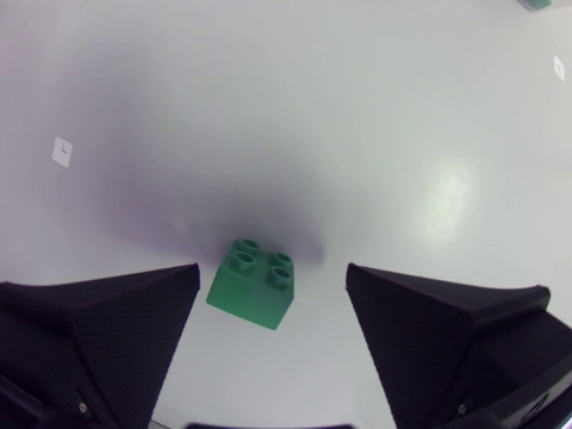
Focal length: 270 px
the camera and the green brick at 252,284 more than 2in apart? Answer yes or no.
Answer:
yes
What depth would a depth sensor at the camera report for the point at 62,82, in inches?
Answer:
approximately 4.3in
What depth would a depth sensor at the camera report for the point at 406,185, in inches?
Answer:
approximately 4.8in
